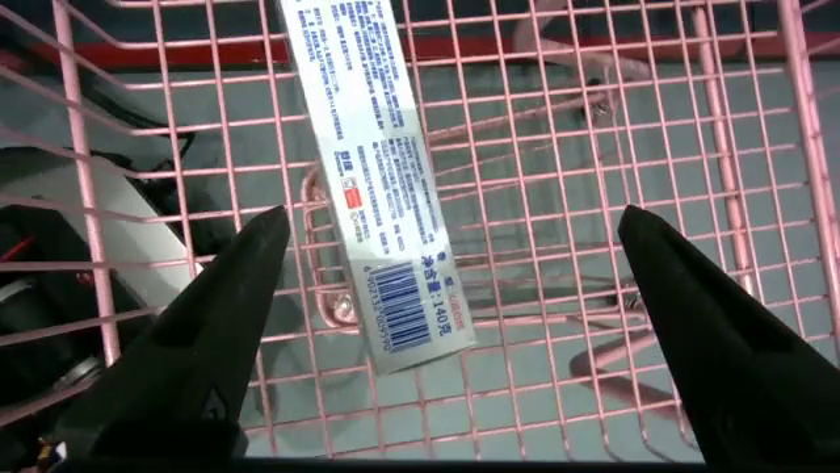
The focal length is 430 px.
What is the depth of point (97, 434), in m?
0.063
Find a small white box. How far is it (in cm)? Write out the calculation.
Position in the image: (412, 313)
Opposite edges: (328, 188), (428, 163)
Apparent size = sqrt((428 - 328)^2 + (188 - 163)^2) = 103 px
Actual size: about 4.3 cm
Distance from the camera = focal length * actual size / apparent size = 430 * 4.3 / 103 = 18.0 cm
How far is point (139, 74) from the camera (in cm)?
79.5
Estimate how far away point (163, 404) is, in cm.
7.2
